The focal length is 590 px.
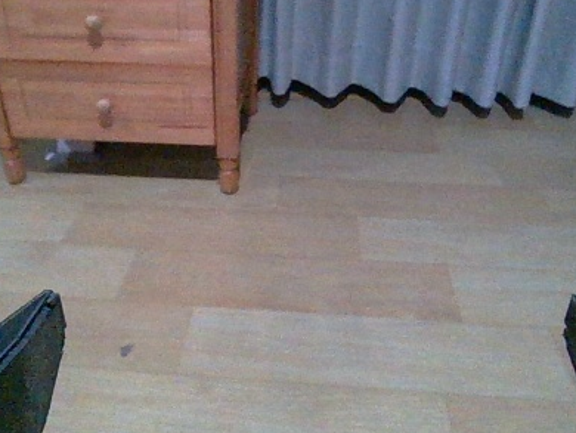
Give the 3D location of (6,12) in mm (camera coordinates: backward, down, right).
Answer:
(-900, -325, -449)

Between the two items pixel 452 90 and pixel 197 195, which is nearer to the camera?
pixel 197 195

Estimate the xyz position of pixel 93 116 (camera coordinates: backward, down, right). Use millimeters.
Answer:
(-990, -173, -334)

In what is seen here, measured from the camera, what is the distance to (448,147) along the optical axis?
4.179 ft

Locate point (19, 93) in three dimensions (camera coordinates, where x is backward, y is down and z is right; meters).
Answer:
(-0.973, -0.210, -0.458)

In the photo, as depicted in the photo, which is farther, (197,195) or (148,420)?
(197,195)

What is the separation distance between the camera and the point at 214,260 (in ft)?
3.147

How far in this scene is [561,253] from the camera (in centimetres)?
100.6

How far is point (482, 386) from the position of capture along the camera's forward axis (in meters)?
0.772

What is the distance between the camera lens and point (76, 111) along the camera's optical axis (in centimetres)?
98.9

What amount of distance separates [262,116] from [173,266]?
21.85 inches

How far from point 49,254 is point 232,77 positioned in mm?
417

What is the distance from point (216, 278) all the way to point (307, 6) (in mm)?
608

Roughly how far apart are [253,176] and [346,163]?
0.199 m

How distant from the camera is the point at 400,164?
1218 millimetres

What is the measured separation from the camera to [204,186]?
1130 millimetres

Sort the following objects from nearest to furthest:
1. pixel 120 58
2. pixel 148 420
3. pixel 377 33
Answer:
pixel 148 420 → pixel 120 58 → pixel 377 33

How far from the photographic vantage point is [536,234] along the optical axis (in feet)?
3.428

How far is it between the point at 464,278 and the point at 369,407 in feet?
1.006

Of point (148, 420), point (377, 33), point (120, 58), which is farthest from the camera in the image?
point (377, 33)

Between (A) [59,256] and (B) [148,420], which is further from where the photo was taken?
(A) [59,256]

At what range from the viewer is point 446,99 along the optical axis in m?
1.296

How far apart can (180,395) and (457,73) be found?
2.940 feet
